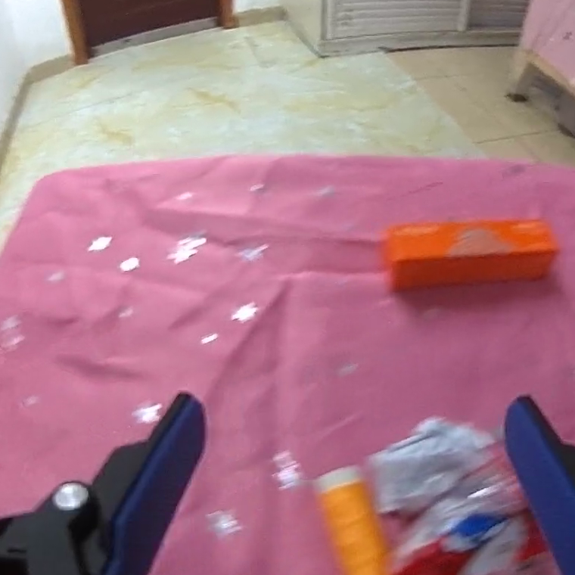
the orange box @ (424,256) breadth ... 3.1cm.
